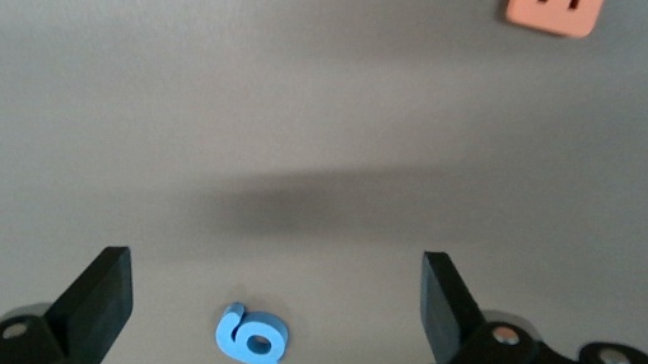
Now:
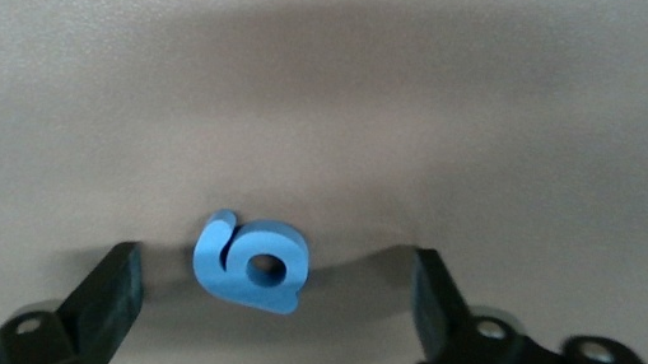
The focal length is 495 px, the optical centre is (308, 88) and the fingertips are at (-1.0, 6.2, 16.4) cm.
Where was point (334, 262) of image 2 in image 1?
[303, 348]
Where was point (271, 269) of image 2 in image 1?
[263, 343]
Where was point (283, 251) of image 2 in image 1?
[270, 336]
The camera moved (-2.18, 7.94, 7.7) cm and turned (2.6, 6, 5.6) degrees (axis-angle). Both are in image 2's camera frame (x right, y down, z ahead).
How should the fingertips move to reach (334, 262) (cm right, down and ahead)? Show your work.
Match in image 1: (303, 348)
Lens distortion: small
Corrected for the turn = (303, 348) rotated by (-2.6, -6, -5.6) degrees = (278, 380)
Parallax in y = 380 - 262 = 118 px
Pixels from centre = 380 - 88 = 292 px
Depth = (focal length * move down - pixels from centre * move ahead) / parallax = (495 * 7.94 - 292 * 7.7) / 118 = (3930.3 - 2248.4) / 118 = 1681.9 / 118 = 14.3 cm
Right of the camera = (x - centre x) * depth / focal length = (334 - 308) * 14.3 / 495 = 0.8 cm
Down from the camera = (y - centre y) * depth / focal length = (262 - 88) * 14.3 / 495 = 5.0 cm
From the fingertips = (right, down, depth) - fingertips = (0.8, 5.0, 14.3) - (-1.0, 6.2, 16.4) = (1.8, -1.2, -2.1) cm
If I closed now, would that point be between the fingertips? maybe
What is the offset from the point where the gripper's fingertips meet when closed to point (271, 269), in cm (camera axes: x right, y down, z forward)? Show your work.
Match in image 1: (263, 343)
Lens distortion: small
Corrected for the turn = (263, 343) rotated by (-2.6, -6, -5.6) degrees = (236, 382)
Parallax in y = 382 - 269 = 113 px
Pixels from centre = 382 - 88 = 294 px
Depth = (focal length * move down - pixels from centre * move ahead) / parallax = (495 * 7.94 - 294 * 7.7) / 113 = (3930.3 - 2263.8) / 113 = 1666.5 / 113 = 14.7 cm
Right of the camera = (x - centre x) * depth / focal length = (271 - 308) * 14.7 / 495 = -1.1 cm
Down from the camera = (y - centre y) * depth / focal length = (269 - 88) * 14.7 / 495 = 5.4 cm
From the fingertips = (right, down, depth) - fingertips = (-1.1, 5.4, 14.7) - (-1.0, 6.2, 16.4) = (-0.1, -0.8, -1.7) cm
If I closed now, would that point be between the fingertips? yes
